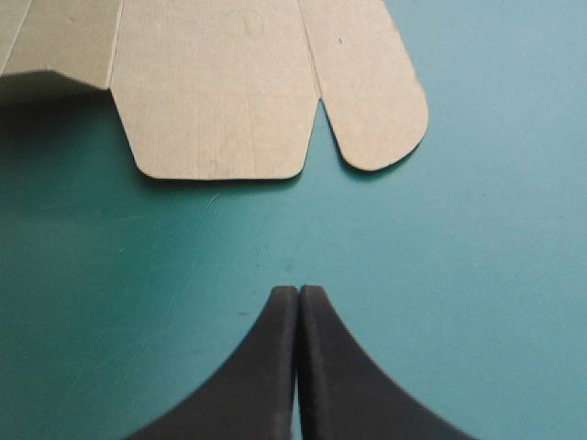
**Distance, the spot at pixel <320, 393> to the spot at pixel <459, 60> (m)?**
0.466 metres

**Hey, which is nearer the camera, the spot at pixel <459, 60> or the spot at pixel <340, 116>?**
the spot at pixel <340, 116>

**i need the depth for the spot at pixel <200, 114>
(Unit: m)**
0.380 metres

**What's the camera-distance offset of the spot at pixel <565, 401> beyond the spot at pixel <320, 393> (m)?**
0.196 metres

